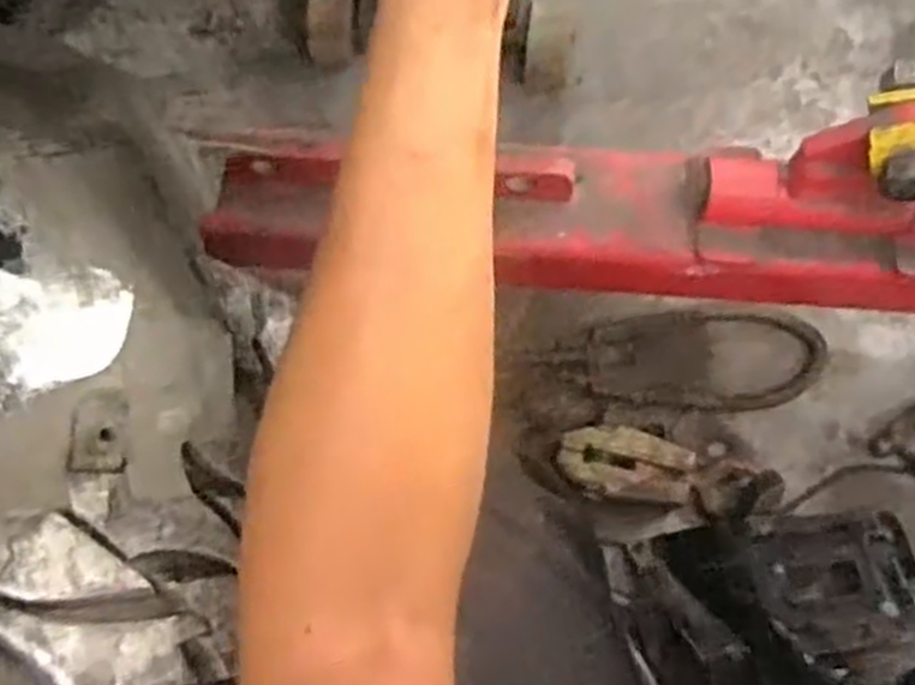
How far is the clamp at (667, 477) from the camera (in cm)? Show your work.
Edges: (553, 454), (781, 489)
Real span ≈ 21.2 cm
Apparent span = √((781 − 553)² + (489 − 454)²) = 231 px
Focal length ≈ 910 px
Distance = focal length × real span ÷ apparent span = 910 × 21.2 ÷ 231 = 83.5 cm
